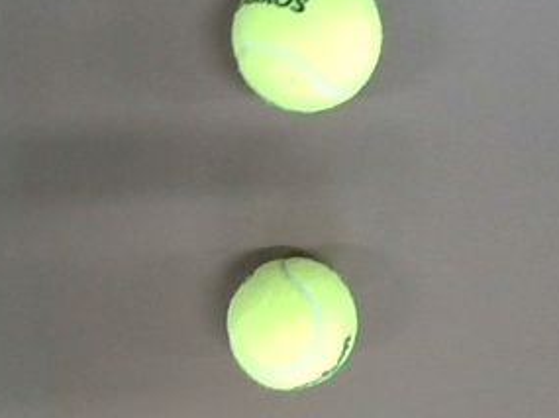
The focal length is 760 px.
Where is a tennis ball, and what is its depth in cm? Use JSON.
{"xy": [304, 20], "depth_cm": 31.8}
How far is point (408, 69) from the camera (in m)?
0.384
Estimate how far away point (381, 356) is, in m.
0.441
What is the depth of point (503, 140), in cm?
39.8
